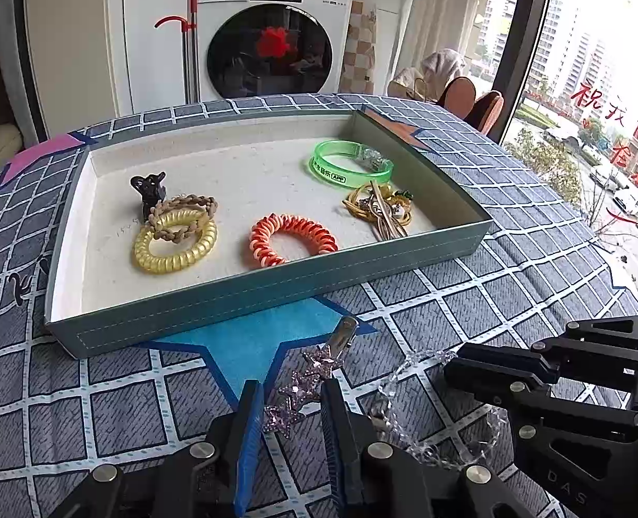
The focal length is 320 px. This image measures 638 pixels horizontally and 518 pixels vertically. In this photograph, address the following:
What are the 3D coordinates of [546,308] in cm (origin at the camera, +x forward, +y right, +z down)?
(21.3, 18.7, 3.2)

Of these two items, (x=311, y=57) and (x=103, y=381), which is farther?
(x=311, y=57)

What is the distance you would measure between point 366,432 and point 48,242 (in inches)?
10.19

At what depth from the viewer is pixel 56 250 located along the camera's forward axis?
5.57 inches

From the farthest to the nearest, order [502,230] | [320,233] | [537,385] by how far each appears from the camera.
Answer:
[502,230] → [320,233] → [537,385]

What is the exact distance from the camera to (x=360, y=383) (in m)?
0.15

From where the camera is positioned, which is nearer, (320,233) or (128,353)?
(128,353)

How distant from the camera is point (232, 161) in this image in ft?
0.93

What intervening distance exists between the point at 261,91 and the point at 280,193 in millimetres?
1127

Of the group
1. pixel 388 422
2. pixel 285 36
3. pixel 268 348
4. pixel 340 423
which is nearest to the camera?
pixel 340 423

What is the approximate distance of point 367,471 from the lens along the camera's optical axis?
6.9cm

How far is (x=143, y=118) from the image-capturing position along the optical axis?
0.36 meters

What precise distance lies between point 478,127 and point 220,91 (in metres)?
0.94

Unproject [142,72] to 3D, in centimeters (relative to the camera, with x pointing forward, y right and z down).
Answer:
(96.1, -64.8, -75.4)

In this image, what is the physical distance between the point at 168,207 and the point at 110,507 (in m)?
0.20

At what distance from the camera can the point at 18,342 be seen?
0.421ft

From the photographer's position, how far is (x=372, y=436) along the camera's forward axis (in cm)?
8.3

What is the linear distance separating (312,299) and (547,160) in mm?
5318

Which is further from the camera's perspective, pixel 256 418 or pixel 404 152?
pixel 404 152

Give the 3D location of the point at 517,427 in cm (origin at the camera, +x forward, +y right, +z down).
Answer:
(9.8, 8.1, 6.3)

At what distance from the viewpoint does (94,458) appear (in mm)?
99

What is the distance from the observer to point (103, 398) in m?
0.12

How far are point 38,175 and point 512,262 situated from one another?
1.661 ft
